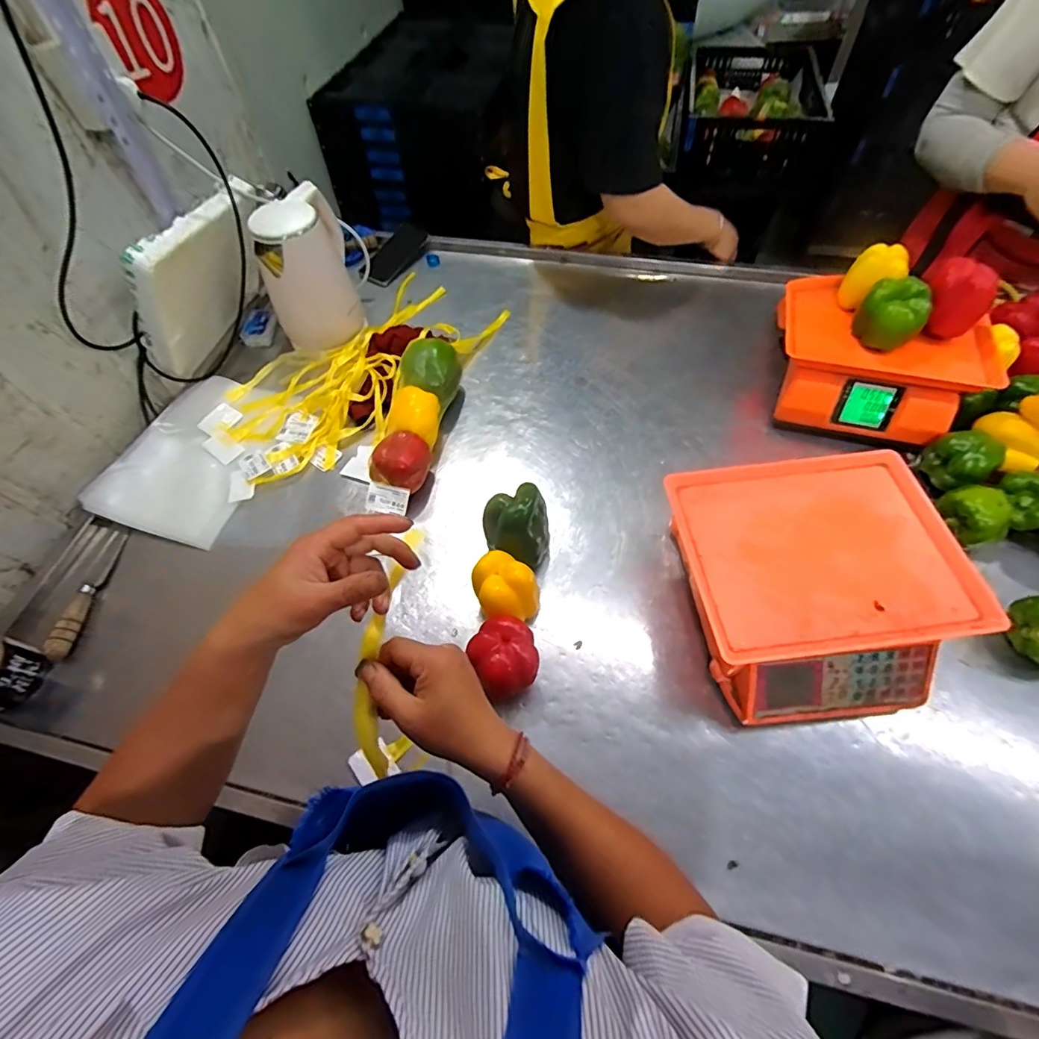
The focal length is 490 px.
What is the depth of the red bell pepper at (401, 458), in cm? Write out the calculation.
Opposite edges: (373, 450), (429, 470)
True size ≈ 9.0 cm
Size in the image = √((429 - 373)² + (470 - 450)²) = 59 px
Distance from the camera = focal length · true size / size in the image = 490 · 9.0 / 59 = 74.7 cm
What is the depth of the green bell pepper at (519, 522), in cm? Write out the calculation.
Opposite edges: (533, 483), (533, 571)
True size ≈ 11.8 cm
Size in the image = 571 - 483 = 88 px
Distance from the camera = focal length · true size / size in the image = 490 · 11.8 / 88 = 65.7 cm
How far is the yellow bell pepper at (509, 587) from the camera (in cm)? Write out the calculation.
Opposite edges: (502, 550), (502, 616)
True size ≈ 8.4 cm
Size in the image = 616 - 550 = 66 px
Distance from the camera = focal length · true size / size in the image = 490 · 8.4 / 66 = 62.4 cm
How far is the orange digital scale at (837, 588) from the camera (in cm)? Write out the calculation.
Opposite edges: (692, 599), (999, 599)
True size ≈ 37.1 cm
Size in the image = 999 - 692 = 307 px
Distance from the camera = focal length · true size / size in the image = 490 · 37.1 / 307 = 59.2 cm
